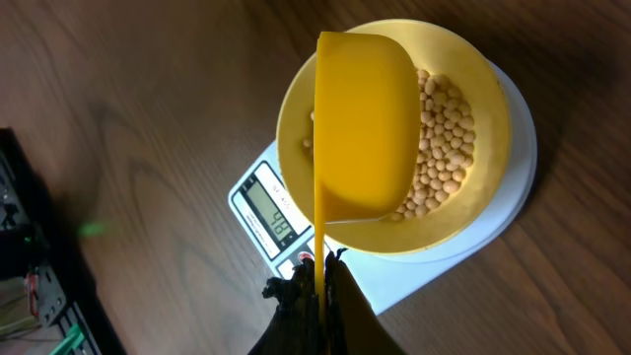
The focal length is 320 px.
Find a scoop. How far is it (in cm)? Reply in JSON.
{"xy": [367, 122], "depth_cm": 8.6}
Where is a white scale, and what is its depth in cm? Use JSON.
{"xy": [390, 276], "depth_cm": 22.0}
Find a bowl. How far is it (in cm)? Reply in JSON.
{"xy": [441, 53], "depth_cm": 16.3}
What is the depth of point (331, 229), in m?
0.178
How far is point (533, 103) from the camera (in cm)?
20.2
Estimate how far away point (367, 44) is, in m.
0.092
